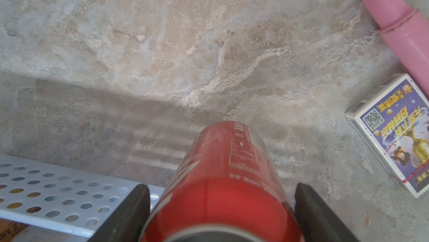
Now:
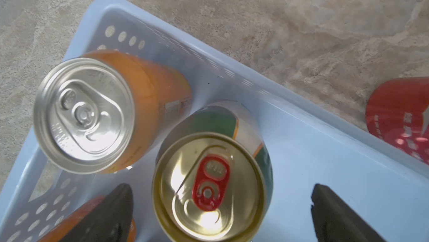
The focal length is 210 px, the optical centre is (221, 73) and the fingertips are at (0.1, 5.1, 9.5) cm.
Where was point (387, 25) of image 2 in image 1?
[201, 76]
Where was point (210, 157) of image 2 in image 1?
out of view
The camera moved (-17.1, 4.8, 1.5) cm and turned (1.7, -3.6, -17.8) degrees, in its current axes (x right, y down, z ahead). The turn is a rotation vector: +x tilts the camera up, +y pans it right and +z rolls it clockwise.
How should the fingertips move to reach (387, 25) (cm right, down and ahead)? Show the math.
In image 1: (201, 76)
Lens distortion: small
With the camera's turn undone = (201, 76) rotated by (-1.7, 3.6, 17.8) degrees = (213, 78)
Parallax in x = 213 - 387 = -174 px
Pixels from centre = 213 - 221 = -8 px
Depth = (focal length · move right - pixels from centre · move ahead) / parallax = (210 · (-17.1) - (-8) · 1.5) / (-174) = (-3591 - (-12)) / (-174) = -3579 / (-174) = 20.6 cm
Right of the camera ≈ 16.3 cm
Down from the camera ≈ -4.4 cm
From the fingertips = (right, down, depth) - fingertips = (16.3, -4.4, 20.6) - (0.1, 5.1, 9.5) = (16.2, -9.5, 11.1) cm
Would closing now pinch that exact spot? no
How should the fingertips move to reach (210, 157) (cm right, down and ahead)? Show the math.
In image 1: out of view, so can't triangulate
Estimated depth ≈ 10.0 cm
Right of the camera ≈ -0.5 cm
Down from the camera ≈ 3.7 cm
From the fingertips = (right, down, depth) - fingertips = (-0.5, 3.7, 10.0) - (0.1, 5.1, 9.5) = (-0.6, -1.4, 0.5) cm
Would closing now pinch that exact spot? maybe
